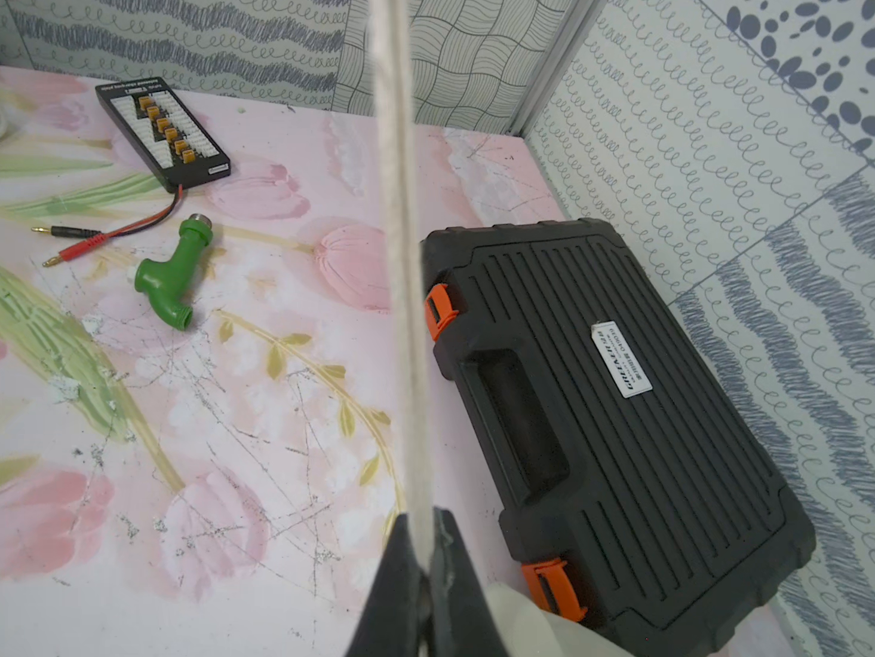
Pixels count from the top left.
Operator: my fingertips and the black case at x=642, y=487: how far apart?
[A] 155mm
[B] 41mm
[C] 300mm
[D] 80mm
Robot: C
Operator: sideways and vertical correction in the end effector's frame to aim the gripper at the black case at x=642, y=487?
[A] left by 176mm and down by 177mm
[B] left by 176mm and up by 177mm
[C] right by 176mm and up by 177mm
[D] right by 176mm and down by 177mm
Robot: D
